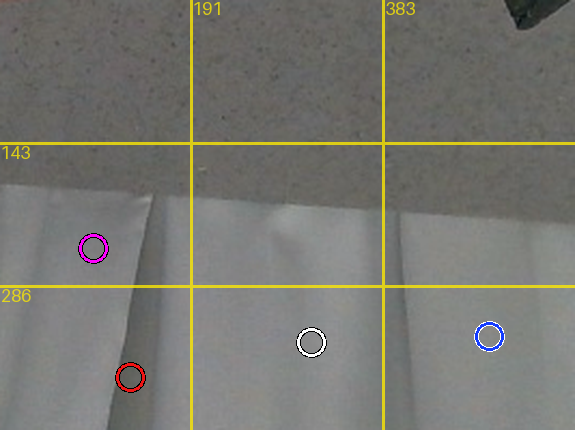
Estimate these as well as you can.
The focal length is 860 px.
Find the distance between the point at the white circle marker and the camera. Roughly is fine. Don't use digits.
Sixty-five centimetres.
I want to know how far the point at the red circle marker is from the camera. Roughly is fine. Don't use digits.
Sixty-three centimetres.
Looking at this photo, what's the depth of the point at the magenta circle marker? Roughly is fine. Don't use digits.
Sixty-six centimetres.
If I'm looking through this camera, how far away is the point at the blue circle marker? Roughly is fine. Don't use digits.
Sixty-six centimetres.
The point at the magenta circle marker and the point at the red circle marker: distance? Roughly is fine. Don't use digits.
Ten centimetres.
